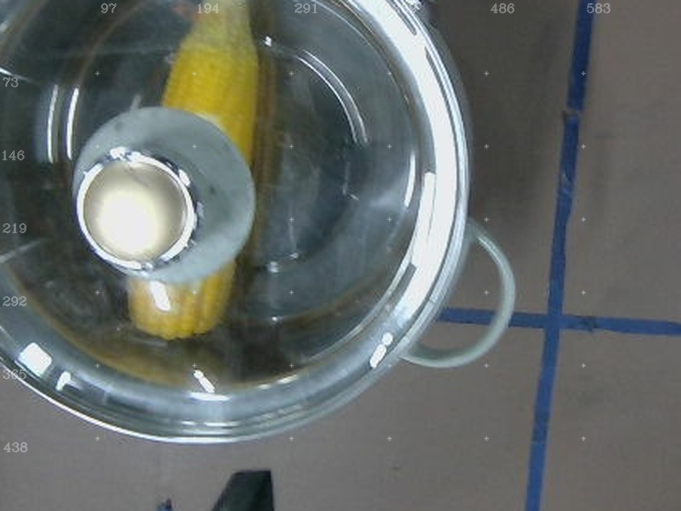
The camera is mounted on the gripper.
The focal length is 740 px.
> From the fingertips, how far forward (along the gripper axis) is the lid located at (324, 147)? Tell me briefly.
Approx. 26.3 cm.
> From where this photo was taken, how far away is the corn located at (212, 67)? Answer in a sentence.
It's about 36.3 cm away.
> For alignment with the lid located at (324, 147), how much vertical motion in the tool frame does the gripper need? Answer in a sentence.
Offset is 7.1 cm up.
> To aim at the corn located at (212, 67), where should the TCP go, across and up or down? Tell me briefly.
12.5 cm left and 11.0 cm up in the gripper frame.
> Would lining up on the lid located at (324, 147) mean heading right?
no
